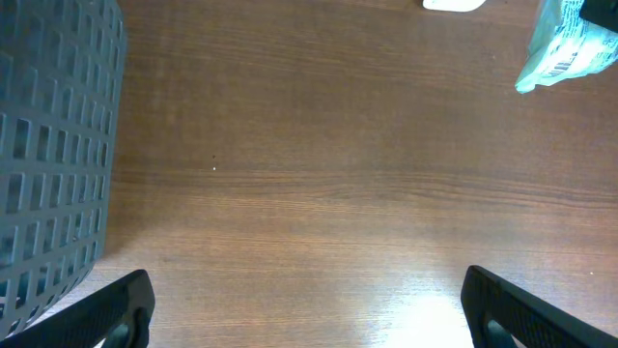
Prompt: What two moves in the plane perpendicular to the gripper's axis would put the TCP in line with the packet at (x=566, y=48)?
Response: Right 20.2 cm, then up 5.4 cm.

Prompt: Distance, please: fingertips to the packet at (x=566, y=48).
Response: 28.5 cm.

